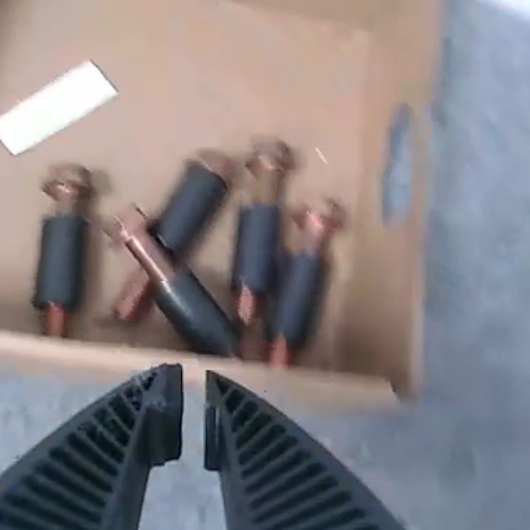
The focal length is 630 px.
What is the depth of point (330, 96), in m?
0.282
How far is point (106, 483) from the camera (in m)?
0.097
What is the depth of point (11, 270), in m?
0.246
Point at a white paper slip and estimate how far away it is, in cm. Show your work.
Position in the image: (54, 106)
Endpoints: (1, 140), (104, 75)
Size in the image = sqrt((104 - 1)**2 + (140 - 75)**2) = 122 px
Real size ~ 5.3 cm
Depth = focal length * real size / size in the image = 630 * 5.3 / 122 = 27.4 cm
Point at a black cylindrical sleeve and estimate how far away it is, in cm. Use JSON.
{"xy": [258, 242], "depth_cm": 24.0}
